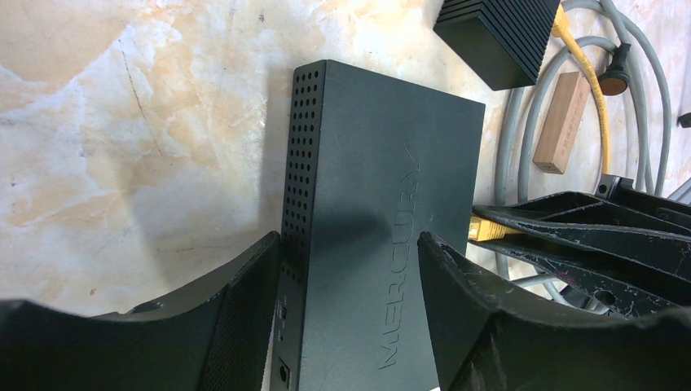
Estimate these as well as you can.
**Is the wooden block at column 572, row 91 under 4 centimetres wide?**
yes

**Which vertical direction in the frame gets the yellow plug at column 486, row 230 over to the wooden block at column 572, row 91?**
up

